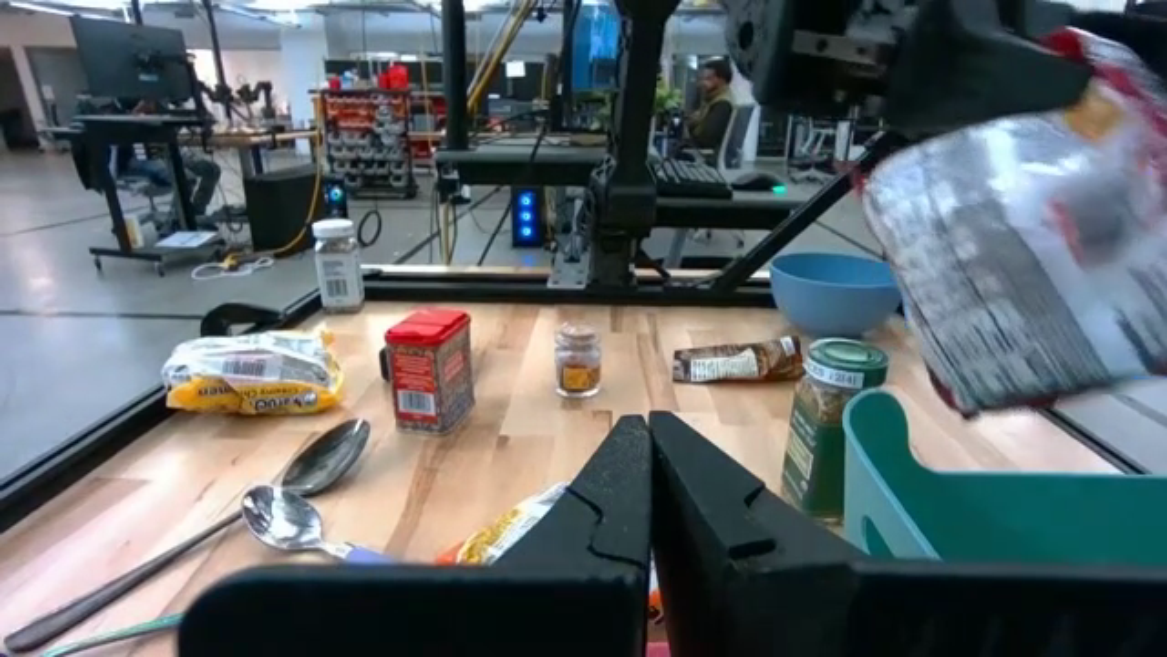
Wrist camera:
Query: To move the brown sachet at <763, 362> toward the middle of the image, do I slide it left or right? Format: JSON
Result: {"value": "left"}
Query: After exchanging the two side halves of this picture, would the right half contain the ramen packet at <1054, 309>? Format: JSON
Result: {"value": "no"}
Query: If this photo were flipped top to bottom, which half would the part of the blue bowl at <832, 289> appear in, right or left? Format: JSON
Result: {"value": "right"}
